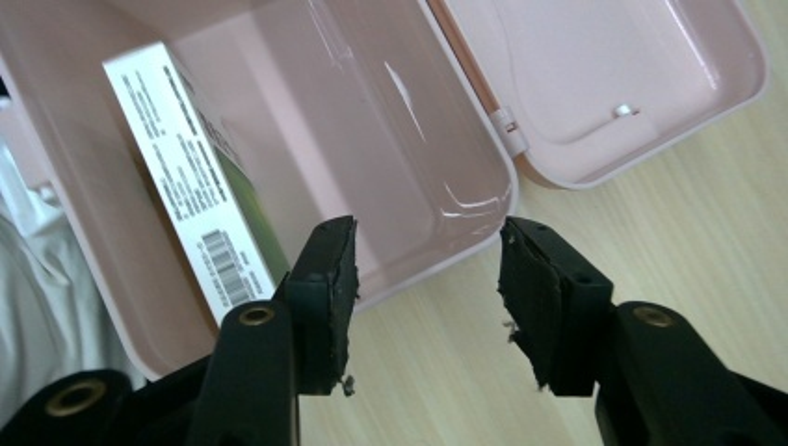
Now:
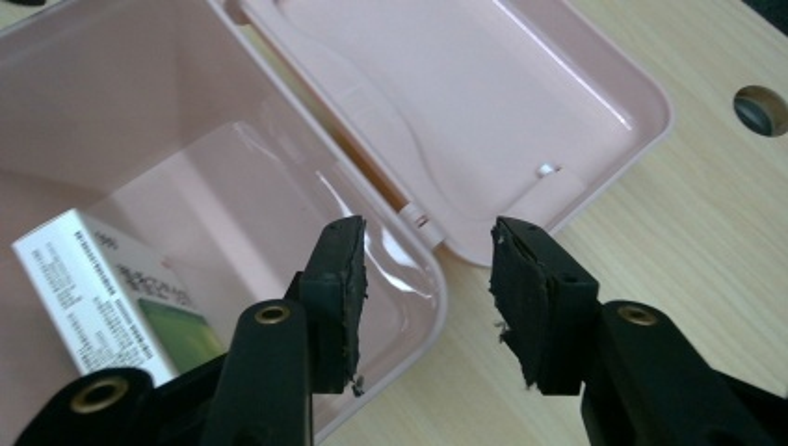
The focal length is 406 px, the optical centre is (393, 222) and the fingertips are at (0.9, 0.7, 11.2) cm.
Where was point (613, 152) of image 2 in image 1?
[693, 107]
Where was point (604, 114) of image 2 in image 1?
[693, 66]
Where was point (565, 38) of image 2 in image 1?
out of view
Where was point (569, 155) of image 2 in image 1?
[649, 100]
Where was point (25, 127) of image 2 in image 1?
out of view
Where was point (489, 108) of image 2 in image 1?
[583, 35]
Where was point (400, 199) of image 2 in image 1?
[494, 103]
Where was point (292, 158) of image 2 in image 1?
[360, 44]
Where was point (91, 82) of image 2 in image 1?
out of view
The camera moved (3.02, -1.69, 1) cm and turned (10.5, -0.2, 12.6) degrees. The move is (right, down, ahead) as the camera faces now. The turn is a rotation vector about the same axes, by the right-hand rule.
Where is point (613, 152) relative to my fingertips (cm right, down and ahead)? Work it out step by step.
Match in image 1: (693, 107)
Lens distortion: small
Corrected for the turn = (693, 107) rotated by (-10.5, 0.2, -12.6) degrees = (658, 124)
Disparity in x = 658 − 613 = 45 px
Pixels from centre = 658 − 393 = 265 px
Depth = (focal length × move right − pixels from centre × move ahead) / disparity = (406 × 3.02 − 265 × 1) / 45 = (1226.12 − 265) / 45 = 961.12 / 45 = 21.4 cm
Right of the camera = (x − centre x) × depth / focal length = (613 − 393) × 21.4 / 406 = 11.6 cm
Down from the camera = (y − centre y) × depth / focal length = (152 − 222) × 21.4 / 406 = -3.7 cm
Offset = (right, down, depth) − fingertips = (11.6, -3.7, 21.4) − (0.9, 0.7, 11.2) = (10.7, -4.4, 10.2) cm
Would the fingertips close on that exact spot? no
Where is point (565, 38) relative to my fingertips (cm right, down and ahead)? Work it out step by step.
Match in image 1: out of view, so can't triangulate
Depth ≈ 23.4 cm
Right of the camera ≈ 10.1 cm
Down from the camera ≈ -10.7 cm
Offset = (right, down, depth) − fingertips = (10.1, -10.7, 23.4) − (0.9, 0.7, 11.2) = (9.2, -11.4, 12.2) cm
Would the fingertips close on that exact spot? no
